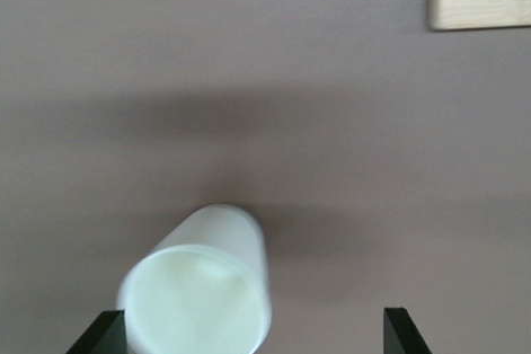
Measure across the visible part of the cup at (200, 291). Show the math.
True size ≈ 7.6 cm
Edges: (158, 246), (255, 351)
Size in pixels = sqrt((255 - 158)^2 + (351 - 246)^2) = 143 px
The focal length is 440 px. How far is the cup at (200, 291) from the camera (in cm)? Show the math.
Depth = focal length * true size / size in pixels = 440 * 7.6 / 143 = 23.4 cm
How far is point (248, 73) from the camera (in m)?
0.270
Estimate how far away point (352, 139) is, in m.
0.279
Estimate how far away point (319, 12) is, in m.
0.259
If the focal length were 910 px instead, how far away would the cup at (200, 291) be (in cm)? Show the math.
Depth = focal length * true size / size in pixels = 910 * 7.6 / 143 = 48.4 cm
